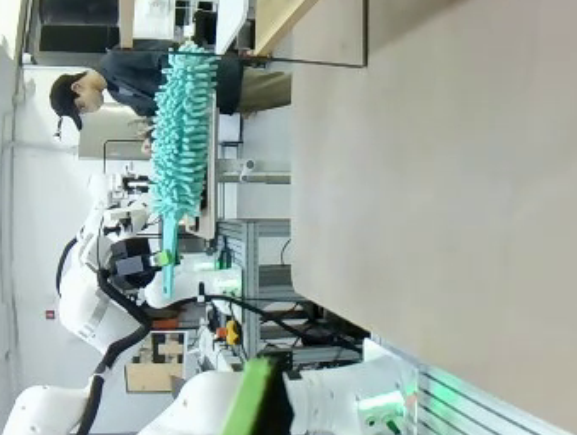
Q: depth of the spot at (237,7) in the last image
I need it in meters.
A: 2.09 meters
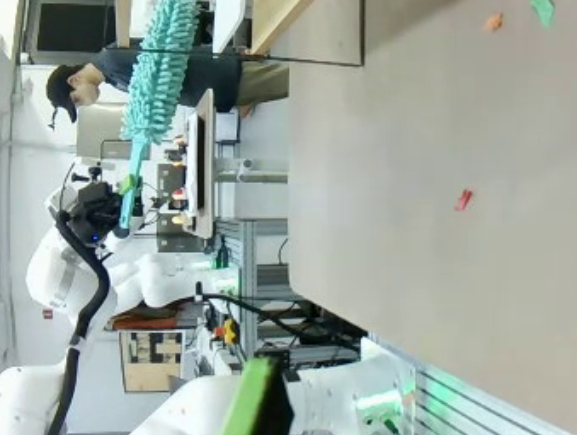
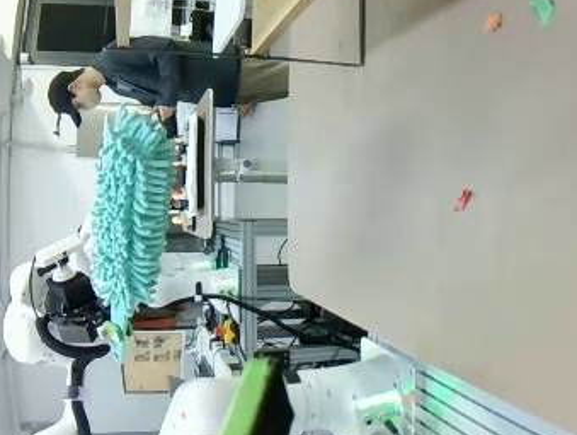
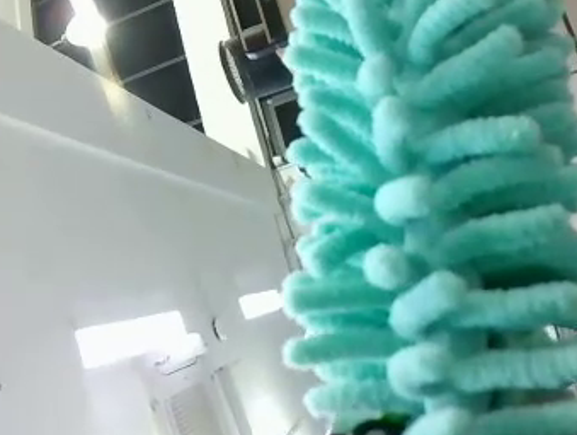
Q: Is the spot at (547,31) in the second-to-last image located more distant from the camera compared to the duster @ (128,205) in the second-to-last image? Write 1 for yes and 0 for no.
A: 0
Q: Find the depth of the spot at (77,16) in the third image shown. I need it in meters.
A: 5.89 meters
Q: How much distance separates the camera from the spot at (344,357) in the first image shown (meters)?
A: 2.63 meters
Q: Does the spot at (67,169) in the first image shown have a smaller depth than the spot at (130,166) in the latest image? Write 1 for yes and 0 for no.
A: 0
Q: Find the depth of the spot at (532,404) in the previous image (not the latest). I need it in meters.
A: 0.48 meters
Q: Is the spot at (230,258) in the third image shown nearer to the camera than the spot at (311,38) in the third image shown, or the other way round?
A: The spot at (311,38) in the third image shown
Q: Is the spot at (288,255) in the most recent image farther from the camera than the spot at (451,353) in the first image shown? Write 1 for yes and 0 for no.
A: 1
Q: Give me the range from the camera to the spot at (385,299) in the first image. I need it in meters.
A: 0.79 meters
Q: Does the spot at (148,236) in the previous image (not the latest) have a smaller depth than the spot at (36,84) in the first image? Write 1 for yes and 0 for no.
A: 1
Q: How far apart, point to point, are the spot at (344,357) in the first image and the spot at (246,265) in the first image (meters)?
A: 0.60 meters
